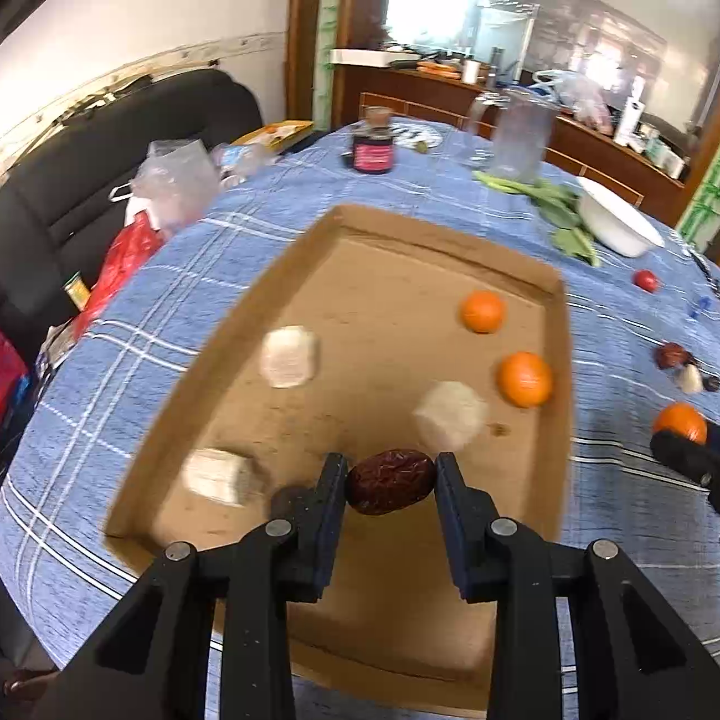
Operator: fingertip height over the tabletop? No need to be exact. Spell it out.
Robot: five centimetres
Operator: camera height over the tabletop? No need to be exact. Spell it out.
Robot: eighteen centimetres
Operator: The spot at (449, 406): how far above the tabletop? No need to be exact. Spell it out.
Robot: three centimetres
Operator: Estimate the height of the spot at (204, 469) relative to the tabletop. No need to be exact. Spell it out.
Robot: two centimetres
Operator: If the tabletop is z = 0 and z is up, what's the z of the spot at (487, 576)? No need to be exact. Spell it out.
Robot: ten centimetres
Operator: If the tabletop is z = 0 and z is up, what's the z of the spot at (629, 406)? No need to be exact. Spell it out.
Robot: zero centimetres
